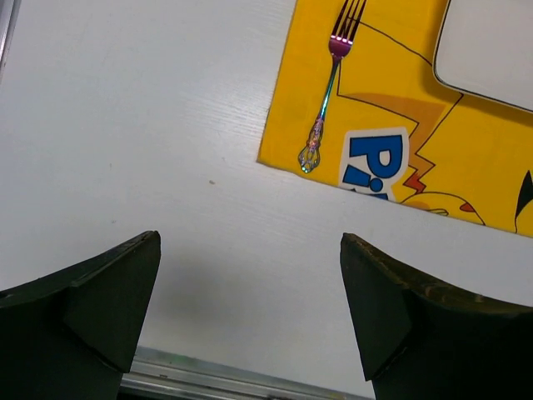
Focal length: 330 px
[request] Relative to my gripper, is the fork near (326, 97) on the left or the right?
[reply] right
[request] Determine the left-right offset of the white plate near (490, 50) from the fingertips. No need to be exact.
[reply] right by 11 inches
[request] Along the approach direction, how far must the gripper still advance to reach the white plate near (490, 50)? No need to be exact.
[reply] 12 inches
